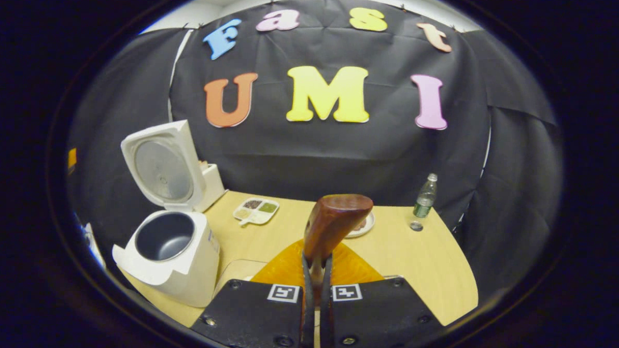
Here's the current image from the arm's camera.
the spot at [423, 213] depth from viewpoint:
0.44 meters
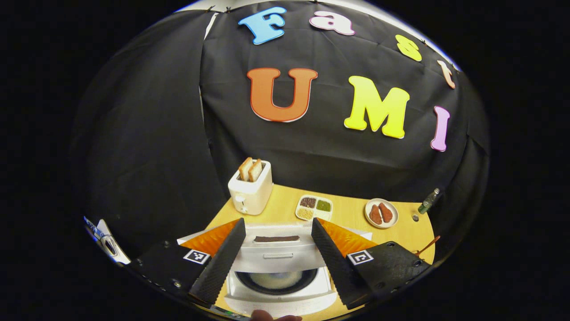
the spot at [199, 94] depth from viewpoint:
0.57 meters
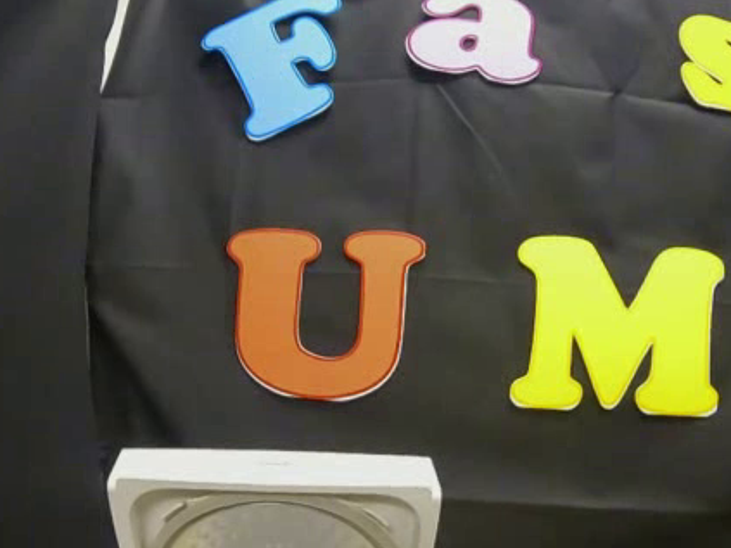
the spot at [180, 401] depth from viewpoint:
0.89 meters
